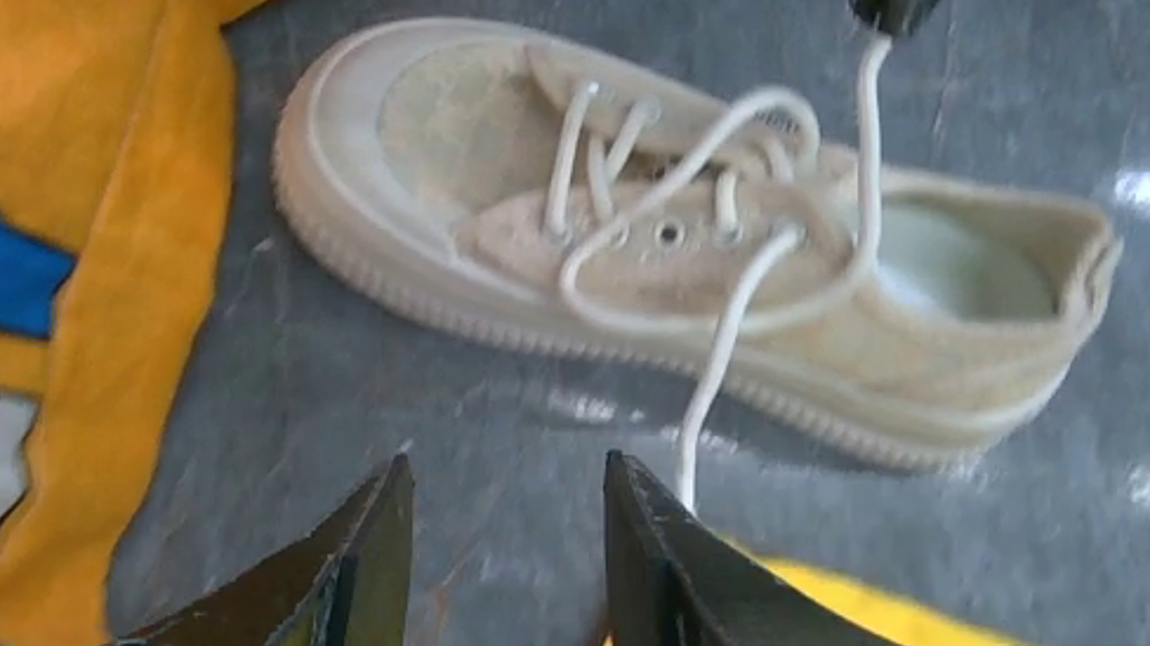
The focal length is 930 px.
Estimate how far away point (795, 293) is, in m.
0.239
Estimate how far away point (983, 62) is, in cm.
34.9
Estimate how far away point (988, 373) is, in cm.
24.4
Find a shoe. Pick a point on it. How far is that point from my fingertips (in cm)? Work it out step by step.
Where the fingertips would meet: pixel (507, 479), depth ≈ 14.9 cm
Shoe: pixel (521, 189), depth ≈ 28.2 cm
Ahead = object depth - fingertip depth = 28.2 - 14.9 = 13.3 cm
Right of the fingertips ≈ 0.3 cm
Down from the fingertips ≈ -7.1 cm
Straight-line distance = √(ahead² + right² + down²) = √(13.3² + 0.3² + (-7.1)²) = 15.1 cm
